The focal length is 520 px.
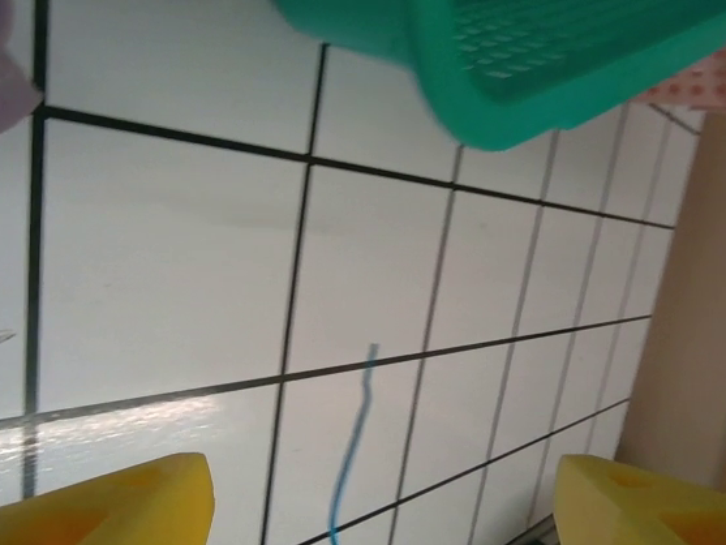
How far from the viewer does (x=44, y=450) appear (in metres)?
0.177

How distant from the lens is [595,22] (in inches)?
8.39

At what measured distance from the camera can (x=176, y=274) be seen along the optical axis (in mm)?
195

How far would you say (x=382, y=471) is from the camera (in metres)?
0.305

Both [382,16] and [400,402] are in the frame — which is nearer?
[382,16]

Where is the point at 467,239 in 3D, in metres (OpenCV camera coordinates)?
(0.063, -0.020, 0.309)

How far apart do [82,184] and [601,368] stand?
489 mm

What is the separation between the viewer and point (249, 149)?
20.3 cm

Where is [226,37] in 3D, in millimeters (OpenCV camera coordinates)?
(-49, -84, 188)

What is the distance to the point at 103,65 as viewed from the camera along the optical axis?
0.165m

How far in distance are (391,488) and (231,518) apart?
11.3 centimetres

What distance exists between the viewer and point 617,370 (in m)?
0.536

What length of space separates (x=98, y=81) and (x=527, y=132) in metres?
0.132

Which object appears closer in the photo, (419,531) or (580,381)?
(419,531)

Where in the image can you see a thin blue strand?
[340, 483]

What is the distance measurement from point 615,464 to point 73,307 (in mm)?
167

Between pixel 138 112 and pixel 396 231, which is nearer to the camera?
pixel 138 112

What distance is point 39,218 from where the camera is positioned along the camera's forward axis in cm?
16.2
